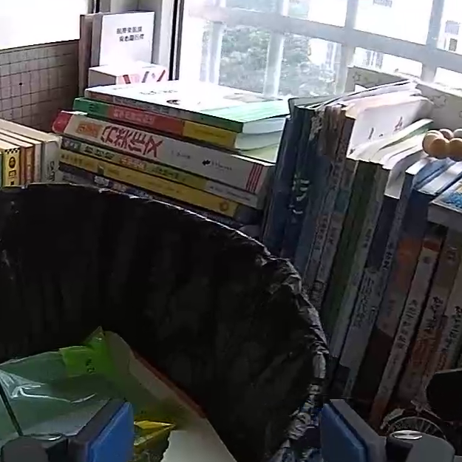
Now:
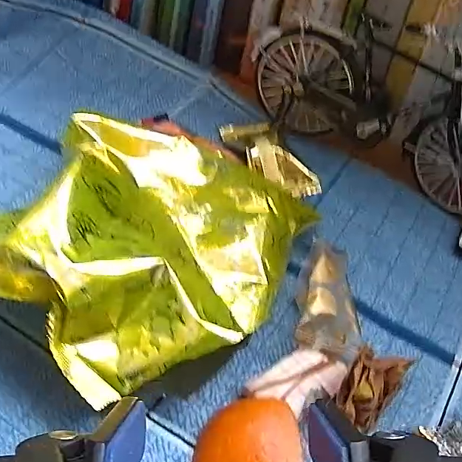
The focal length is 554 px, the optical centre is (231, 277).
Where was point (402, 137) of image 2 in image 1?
out of view
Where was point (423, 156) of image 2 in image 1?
out of view
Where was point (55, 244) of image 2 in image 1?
out of view
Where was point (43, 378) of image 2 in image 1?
out of view
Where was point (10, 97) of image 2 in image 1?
hidden
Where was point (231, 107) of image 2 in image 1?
hidden
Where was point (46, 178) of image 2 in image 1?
out of view
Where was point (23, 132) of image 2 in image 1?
out of view
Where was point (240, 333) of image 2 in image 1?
out of view
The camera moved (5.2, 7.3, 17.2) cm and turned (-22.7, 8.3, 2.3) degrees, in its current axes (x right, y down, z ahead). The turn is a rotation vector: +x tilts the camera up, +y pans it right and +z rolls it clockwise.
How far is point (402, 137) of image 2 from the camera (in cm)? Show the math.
In image 1: out of view, so can't triangulate
Depth ~ 32.7 cm
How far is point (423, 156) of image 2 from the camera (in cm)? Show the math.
In image 1: out of view, so can't triangulate
Depth ~ 32.3 cm
